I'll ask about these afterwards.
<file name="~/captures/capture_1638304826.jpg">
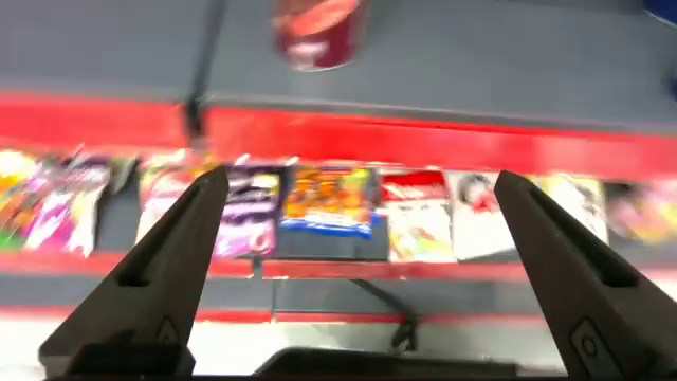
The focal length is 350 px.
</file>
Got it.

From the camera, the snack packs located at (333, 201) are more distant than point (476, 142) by 35.7 centimetres.
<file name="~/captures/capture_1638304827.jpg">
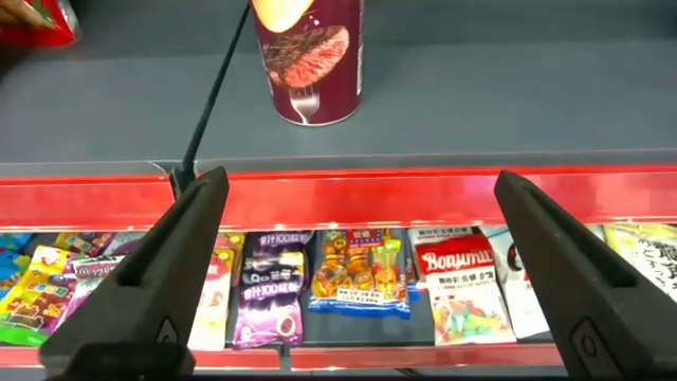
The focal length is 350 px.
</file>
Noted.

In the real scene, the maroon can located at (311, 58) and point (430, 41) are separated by 15.5 centimetres, point to point.
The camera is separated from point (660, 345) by 6.7 centimetres.
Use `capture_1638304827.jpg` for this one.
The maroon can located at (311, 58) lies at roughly 19.5 centimetres from the camera.
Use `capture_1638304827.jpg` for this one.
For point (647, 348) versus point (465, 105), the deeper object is point (465, 105).
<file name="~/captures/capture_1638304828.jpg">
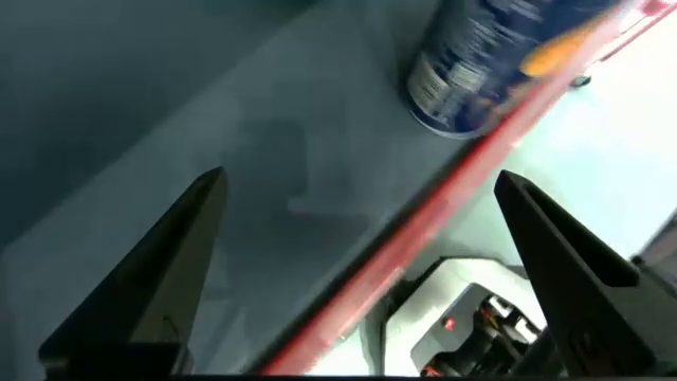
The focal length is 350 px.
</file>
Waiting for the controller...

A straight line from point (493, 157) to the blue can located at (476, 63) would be 7.3 centimetres long.
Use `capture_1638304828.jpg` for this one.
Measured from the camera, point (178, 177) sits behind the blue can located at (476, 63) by 4.1 centimetres.
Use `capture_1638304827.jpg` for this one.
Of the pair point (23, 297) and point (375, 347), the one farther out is point (23, 297).
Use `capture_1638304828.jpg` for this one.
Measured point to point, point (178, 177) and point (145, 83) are 6.8 centimetres apart.
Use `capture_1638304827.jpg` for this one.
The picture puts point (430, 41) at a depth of 30.2 centimetres.
